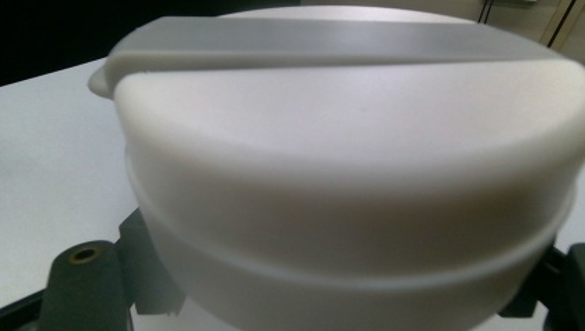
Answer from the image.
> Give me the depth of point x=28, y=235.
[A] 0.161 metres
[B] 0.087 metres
A
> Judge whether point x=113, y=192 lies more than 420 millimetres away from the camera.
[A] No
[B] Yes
A
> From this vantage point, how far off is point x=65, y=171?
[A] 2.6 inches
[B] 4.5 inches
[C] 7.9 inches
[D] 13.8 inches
C
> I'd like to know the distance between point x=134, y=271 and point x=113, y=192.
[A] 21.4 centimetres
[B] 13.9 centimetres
B
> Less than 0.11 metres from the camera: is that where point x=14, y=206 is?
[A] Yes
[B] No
B
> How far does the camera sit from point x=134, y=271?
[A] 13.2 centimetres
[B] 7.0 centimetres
B
